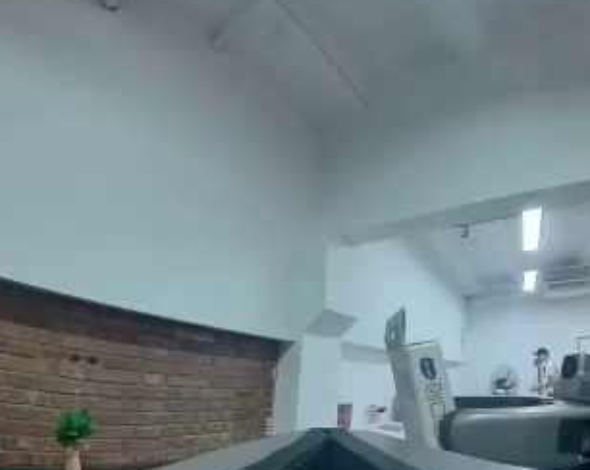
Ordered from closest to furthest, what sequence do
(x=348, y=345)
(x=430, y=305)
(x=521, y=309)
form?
(x=348, y=345)
(x=430, y=305)
(x=521, y=309)

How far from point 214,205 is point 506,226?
12.314 ft

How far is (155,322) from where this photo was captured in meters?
1.260

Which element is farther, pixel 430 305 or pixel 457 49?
pixel 430 305

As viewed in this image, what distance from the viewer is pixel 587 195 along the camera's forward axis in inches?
44.93

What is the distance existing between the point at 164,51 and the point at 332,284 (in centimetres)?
167.2

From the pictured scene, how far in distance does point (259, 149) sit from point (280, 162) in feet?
0.625

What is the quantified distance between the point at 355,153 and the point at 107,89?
161.8cm

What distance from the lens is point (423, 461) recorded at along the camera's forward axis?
2.62 inches

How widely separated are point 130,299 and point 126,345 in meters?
0.237

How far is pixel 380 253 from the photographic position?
9.962 ft

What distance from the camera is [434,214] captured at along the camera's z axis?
1593 mm

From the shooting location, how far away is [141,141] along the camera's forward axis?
1.277 metres

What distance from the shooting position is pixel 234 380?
4.856ft

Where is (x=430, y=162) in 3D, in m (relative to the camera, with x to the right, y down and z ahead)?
(0.831, -0.470, 1.694)

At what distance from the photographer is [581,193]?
1.143m

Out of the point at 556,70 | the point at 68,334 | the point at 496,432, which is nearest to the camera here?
the point at 496,432

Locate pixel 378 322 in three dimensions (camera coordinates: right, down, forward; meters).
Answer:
(0.821, 0.853, 2.673)

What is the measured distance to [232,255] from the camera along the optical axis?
153.2 centimetres

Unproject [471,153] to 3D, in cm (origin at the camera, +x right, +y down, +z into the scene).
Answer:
(102.1, -51.4, 153.6)

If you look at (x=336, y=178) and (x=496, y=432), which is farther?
(x=336, y=178)

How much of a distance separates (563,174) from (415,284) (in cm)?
270.4

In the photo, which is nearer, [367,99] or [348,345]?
[367,99]
